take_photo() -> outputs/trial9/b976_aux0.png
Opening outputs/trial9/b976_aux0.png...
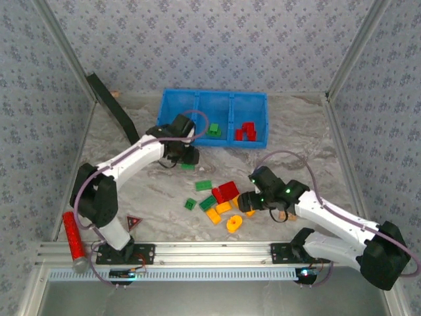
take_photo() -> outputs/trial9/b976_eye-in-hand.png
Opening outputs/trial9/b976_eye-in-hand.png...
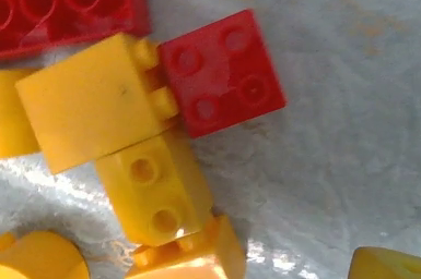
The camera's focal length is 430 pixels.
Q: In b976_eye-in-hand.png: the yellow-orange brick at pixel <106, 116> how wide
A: 1.6 inches.
